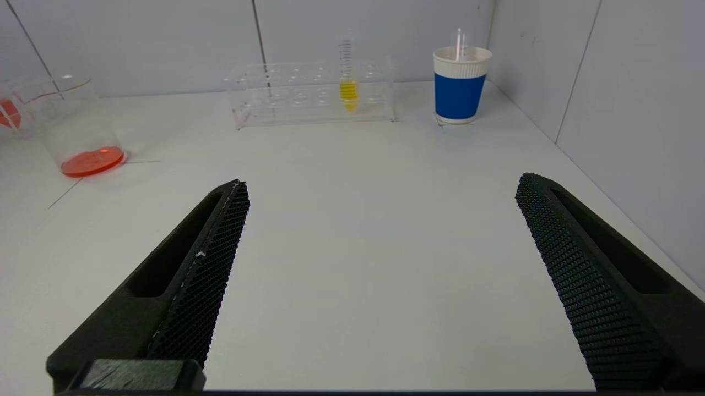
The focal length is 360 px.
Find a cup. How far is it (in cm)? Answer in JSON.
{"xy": [459, 69], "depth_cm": 45.8}
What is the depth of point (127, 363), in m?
0.06
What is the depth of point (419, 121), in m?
0.53
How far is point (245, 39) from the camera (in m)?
0.62
